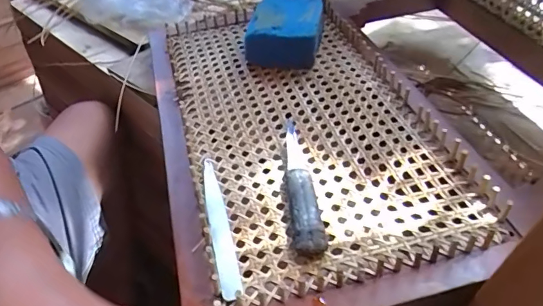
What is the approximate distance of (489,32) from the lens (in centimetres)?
61.6

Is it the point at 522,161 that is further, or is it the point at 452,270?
the point at 522,161

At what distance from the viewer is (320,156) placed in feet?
1.39

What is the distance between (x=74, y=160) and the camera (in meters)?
0.58

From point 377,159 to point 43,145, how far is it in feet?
1.43

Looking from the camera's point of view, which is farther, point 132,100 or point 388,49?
point 388,49

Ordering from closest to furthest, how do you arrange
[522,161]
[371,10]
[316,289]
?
[316,289]
[522,161]
[371,10]

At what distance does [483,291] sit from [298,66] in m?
0.34

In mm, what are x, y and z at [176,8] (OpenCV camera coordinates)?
(-163, -247, 719)

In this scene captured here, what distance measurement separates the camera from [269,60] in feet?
1.82

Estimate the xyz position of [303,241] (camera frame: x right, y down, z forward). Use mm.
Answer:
(25, 70, 334)

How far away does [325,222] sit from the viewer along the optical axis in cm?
36.3

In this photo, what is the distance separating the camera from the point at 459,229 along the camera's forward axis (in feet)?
1.16

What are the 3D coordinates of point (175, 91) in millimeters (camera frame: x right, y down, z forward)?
(-117, -75, 511)

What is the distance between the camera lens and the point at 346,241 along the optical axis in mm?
349

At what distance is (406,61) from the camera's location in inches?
28.03

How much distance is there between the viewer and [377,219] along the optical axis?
0.36 metres

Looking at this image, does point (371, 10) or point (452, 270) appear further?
point (371, 10)

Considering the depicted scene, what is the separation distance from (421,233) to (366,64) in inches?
10.26

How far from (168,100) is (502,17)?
0.48 metres

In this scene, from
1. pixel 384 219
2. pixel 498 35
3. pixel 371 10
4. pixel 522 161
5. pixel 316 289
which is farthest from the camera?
pixel 371 10

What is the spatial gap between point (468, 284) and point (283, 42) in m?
0.34

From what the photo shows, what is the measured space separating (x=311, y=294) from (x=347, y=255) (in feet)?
0.15
